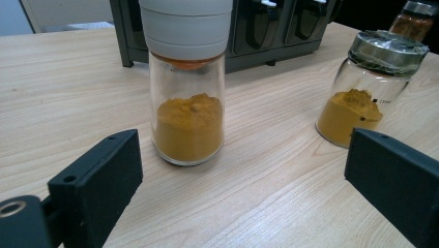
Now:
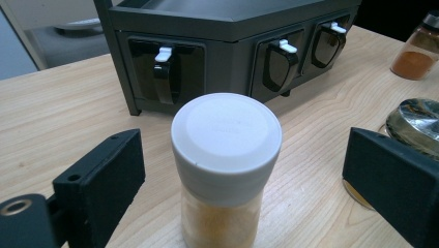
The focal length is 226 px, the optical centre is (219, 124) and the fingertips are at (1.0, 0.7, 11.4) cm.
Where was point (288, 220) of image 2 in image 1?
[257, 146]
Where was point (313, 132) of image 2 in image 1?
[292, 91]
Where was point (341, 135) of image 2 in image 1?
[319, 95]
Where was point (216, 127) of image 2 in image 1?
out of view
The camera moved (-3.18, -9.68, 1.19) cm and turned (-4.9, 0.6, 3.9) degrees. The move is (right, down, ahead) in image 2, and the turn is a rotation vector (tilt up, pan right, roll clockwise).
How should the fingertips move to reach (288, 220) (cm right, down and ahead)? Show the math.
Same point in image 1: (257, 146)
Lens distortion: small
With the camera's turn undone = (257, 146) rotated by (4.9, -0.6, -3.9) degrees = (255, 124)
Disparity in y = 124 − 220 = -96 px
Pixels from centre = 124 − 124 = 0 px
Depth = (focal length × move down − pixels from centre × move ahead) / disparity = (226 × (-9.68) − 0 × 1.19) / (-96) = (-2187.68 − 0) / (-96) = -2187.68 / (-96) = 22.8 cm
Right of the camera = (x − centre x) × depth / focal length = (288 − 219) × 22.8 / 226 = 7.0 cm
Down from the camera = (y − centre y) × depth / focal length = (220 − 124) × 22.8 / 226 = 9.7 cm
From the fingertips = (right, down, depth) − fingertips = (7.0, 9.7, 22.8) − (1.0, 0.7, 11.4) = (6.0, 9.0, 11.4) cm
Between the fingers? no
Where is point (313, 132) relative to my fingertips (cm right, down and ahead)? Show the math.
Same point in image 1: (292, 91)
Lens distortion: small
With the camera's turn undone = (292, 91) rotated by (4.9, -0.6, -3.9) degrees = (288, 66)
Disparity in y = 66 − 132 = -66 px
Pixels from centre = 66 − 124 = -58 px
Depth = (focal length × move down − pixels from centre × move ahead) / disparity = (226 × (-9.68) − (-58) × 1.19) / (-66) = (-2187.68 − (-69.02)) / (-66) = -2118.66 / (-66) = 32.1 cm
Right of the camera = (x − centre x) × depth / focal length = (313 − 219) × 32.1 / 226 = 13.4 cm
Down from the camera = (y − centre y) × depth / focal length = (132 − 124) × 32.1 / 226 = 1.1 cm
From the fingertips = (right, down, depth) − fingertips = (13.4, 1.1, 32.1) − (1.0, 0.7, 11.4) = (12.4, 0.4, 20.7) cm
Between the fingers? no
